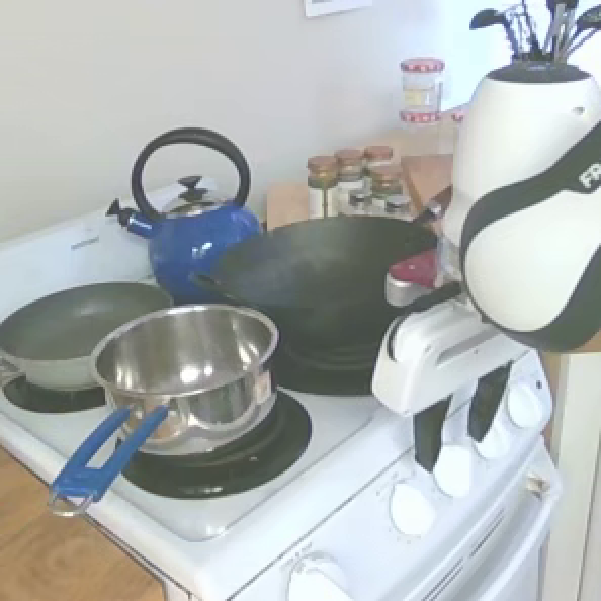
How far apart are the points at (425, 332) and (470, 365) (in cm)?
7.7
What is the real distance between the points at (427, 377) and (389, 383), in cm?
2.9
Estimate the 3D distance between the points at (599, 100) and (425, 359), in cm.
21.3
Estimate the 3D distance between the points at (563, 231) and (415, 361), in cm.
18.8
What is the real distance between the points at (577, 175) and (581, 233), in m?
0.03
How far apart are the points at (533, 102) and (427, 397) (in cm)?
23.5
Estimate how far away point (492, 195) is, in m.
0.46
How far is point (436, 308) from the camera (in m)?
0.59
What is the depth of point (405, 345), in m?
0.58
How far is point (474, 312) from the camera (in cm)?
59.6
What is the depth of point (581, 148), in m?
0.41
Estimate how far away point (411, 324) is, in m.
0.57
